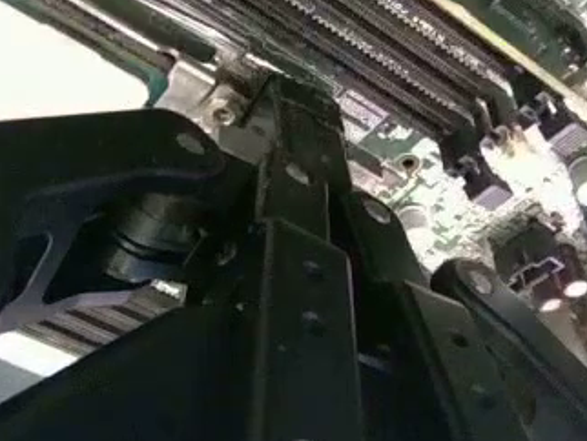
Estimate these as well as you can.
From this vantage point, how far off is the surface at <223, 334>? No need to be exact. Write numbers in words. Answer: Nine centimetres.
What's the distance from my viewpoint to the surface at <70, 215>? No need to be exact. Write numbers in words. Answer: Nine centimetres.
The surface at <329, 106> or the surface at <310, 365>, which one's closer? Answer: The surface at <310, 365>.
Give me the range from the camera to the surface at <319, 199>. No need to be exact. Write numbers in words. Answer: Twelve centimetres.
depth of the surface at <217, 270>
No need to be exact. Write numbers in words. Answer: Eleven centimetres.
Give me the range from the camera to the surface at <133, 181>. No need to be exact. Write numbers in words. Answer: Ten centimetres.
